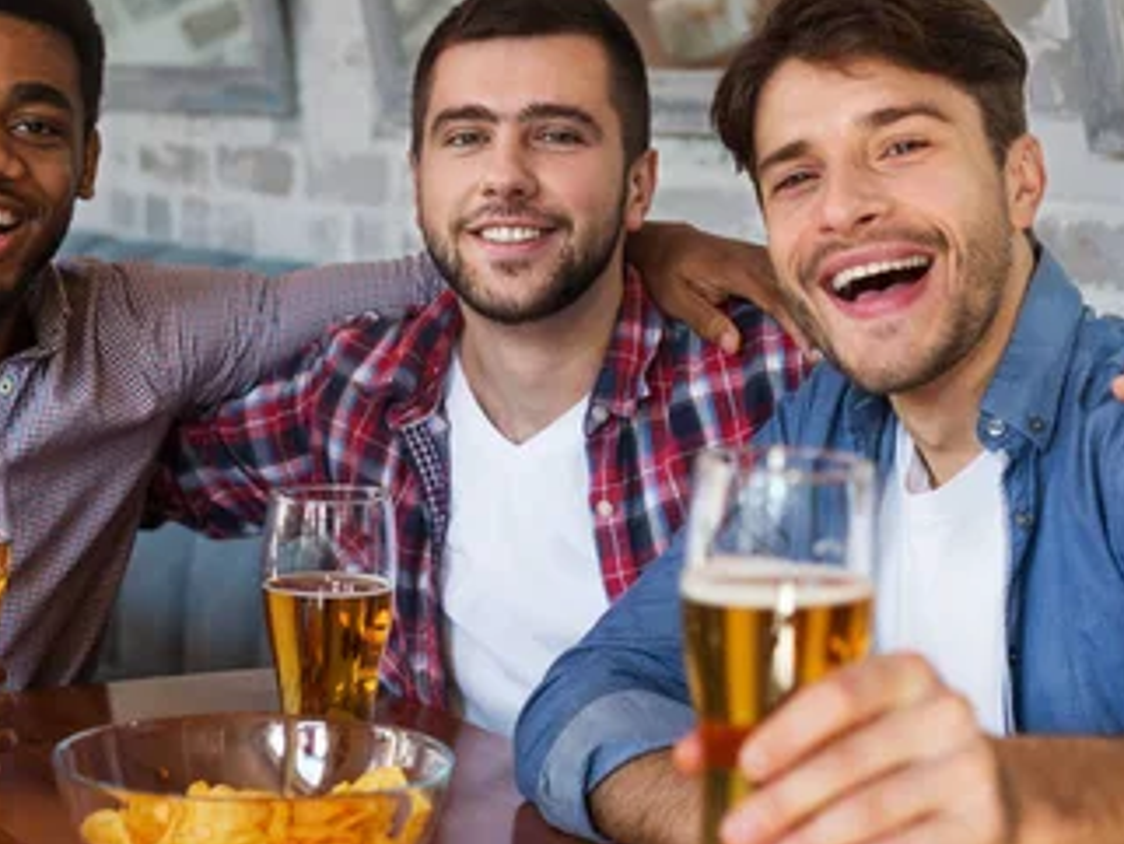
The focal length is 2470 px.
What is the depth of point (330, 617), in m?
1.751
